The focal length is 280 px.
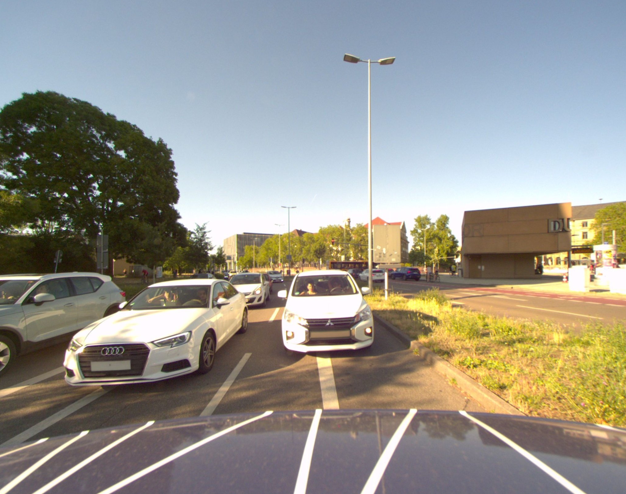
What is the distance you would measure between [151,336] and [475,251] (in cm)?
3285

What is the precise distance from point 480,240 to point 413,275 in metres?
7.76

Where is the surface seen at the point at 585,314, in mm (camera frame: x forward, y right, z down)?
(8772, 8932, 2240)

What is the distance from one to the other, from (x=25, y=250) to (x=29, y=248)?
0.68m

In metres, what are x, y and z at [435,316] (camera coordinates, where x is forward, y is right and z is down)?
(8.10, 3.66, 2.10)

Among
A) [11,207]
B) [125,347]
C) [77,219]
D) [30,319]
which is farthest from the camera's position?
[77,219]

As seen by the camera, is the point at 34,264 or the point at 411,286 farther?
the point at 34,264

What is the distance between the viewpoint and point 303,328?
176 inches

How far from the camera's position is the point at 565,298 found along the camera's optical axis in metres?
13.1

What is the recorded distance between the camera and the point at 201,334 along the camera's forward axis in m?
4.16

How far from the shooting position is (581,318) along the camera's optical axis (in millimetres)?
8272

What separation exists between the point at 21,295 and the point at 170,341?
368 cm

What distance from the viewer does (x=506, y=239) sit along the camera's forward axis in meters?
28.7

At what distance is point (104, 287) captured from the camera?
7.07 meters

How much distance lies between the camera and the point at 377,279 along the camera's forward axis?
28.9 m

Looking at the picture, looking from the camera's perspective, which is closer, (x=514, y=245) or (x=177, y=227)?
(x=514, y=245)

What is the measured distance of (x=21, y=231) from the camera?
1142cm

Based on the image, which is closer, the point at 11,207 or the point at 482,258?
the point at 11,207

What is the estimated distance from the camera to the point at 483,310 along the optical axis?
34.4 ft

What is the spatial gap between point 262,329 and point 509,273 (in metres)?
33.6

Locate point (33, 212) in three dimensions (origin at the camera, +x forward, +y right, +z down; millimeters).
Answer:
(11302, -10839, -1296)

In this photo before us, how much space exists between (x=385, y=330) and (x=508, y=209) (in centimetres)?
2956

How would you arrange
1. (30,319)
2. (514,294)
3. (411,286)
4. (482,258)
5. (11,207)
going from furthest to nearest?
(482,258)
(411,286)
(514,294)
(11,207)
(30,319)
